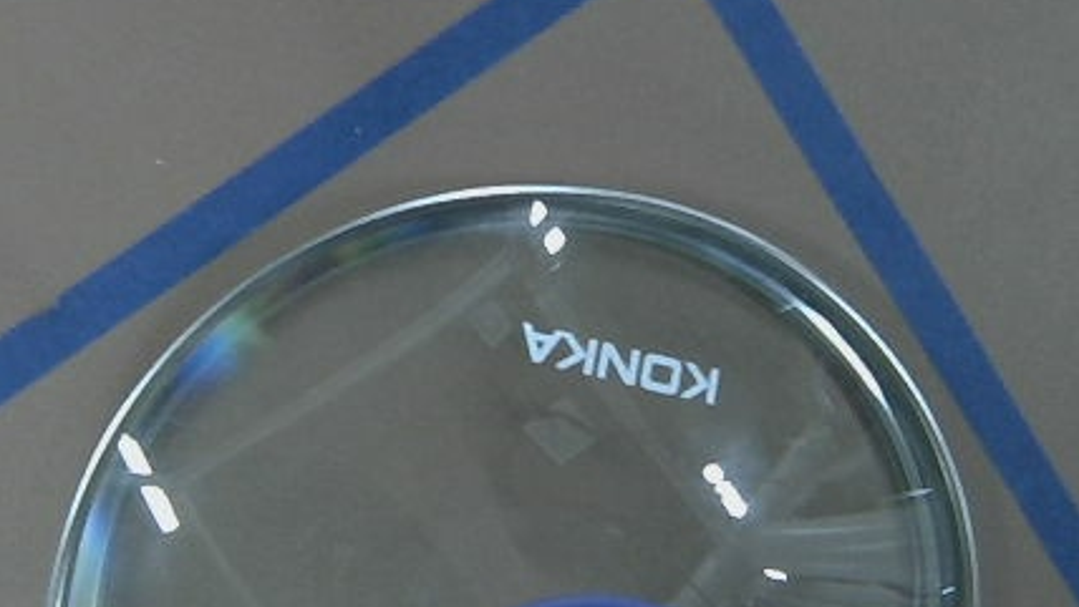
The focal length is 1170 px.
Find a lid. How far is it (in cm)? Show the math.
Location: (533, 522)
Opposite edges: (71, 517), (964, 517)
Size in pixels = 964 - 71 = 893 px
Actual size ≈ 17.4 cm
Depth = focal length × actual size / size in pixels = 1170 × 17.4 / 893 = 22.8 cm
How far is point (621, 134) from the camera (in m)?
0.218
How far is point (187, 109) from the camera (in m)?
0.209
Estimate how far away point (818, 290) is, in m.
0.227
